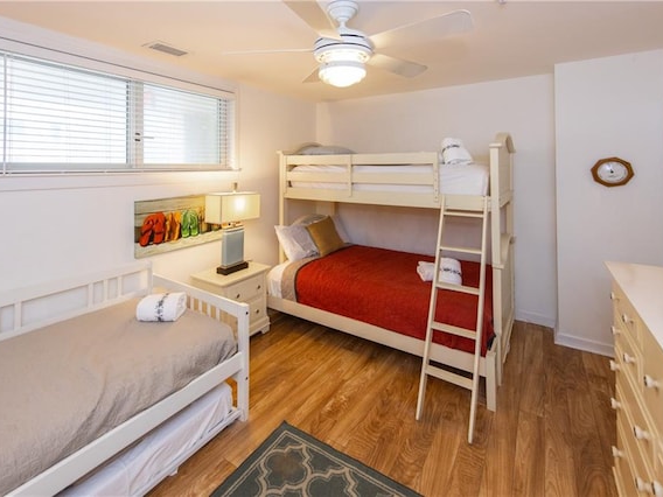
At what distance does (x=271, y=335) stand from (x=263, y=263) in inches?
34.5

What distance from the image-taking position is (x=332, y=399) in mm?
2449

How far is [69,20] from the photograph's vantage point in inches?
79.8

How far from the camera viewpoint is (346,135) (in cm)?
451

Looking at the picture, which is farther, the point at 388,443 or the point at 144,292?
the point at 144,292

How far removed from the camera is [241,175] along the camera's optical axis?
3.53 meters

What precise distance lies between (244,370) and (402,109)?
332 cm

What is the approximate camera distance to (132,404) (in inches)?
62.3

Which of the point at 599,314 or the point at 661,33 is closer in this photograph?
the point at 661,33

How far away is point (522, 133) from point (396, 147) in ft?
4.26

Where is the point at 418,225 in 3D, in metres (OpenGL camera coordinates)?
(1.00, 0.26, -4.08)

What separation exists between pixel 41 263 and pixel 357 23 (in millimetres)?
2480

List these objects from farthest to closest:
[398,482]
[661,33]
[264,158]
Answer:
[264,158] > [661,33] > [398,482]

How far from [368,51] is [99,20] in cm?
161

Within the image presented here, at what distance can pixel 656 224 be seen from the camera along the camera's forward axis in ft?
9.26

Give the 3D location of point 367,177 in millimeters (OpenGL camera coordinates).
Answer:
(301, 607, -3015)

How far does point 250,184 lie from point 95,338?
215cm

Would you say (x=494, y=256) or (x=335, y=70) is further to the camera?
(x=494, y=256)

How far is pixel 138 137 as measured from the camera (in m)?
2.71

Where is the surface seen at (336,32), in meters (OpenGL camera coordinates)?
(0.02, 1.08, -1.75)

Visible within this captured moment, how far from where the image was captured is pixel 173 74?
2860 millimetres

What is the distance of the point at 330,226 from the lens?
4.06 m

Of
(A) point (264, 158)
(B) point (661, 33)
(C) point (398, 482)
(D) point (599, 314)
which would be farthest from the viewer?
(A) point (264, 158)
